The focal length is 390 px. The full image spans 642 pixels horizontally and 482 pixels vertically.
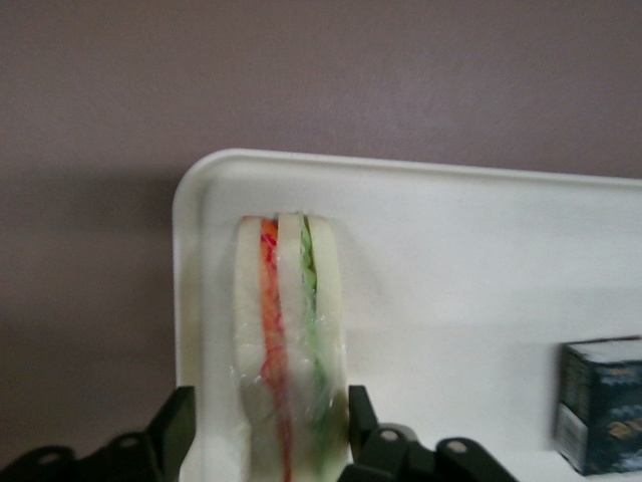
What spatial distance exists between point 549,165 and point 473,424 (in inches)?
6.32

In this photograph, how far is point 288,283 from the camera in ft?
0.541

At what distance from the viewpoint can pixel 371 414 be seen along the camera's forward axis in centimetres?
13.0

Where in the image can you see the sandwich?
[286, 322]

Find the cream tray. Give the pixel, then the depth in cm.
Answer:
(450, 261), 22.0 cm

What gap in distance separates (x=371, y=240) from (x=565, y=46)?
0.142 m

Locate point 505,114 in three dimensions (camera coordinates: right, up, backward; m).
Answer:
(0.097, 0.070, -0.207)

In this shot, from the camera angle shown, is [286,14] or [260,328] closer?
[260,328]

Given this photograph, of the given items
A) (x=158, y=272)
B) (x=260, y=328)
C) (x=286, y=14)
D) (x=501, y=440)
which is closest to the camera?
(x=260, y=328)

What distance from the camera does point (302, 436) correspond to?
0.474ft

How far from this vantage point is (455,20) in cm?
19.7

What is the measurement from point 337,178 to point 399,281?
68mm

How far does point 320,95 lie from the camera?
0.661ft

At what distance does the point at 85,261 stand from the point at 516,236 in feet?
0.791

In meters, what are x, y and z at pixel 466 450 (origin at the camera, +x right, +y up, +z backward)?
(0.038, -0.054, -0.102)

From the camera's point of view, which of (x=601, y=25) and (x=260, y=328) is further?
(x=601, y=25)

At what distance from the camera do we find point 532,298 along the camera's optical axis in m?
0.226

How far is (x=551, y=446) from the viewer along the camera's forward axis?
24.5 cm

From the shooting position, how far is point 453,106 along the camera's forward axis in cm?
20.5
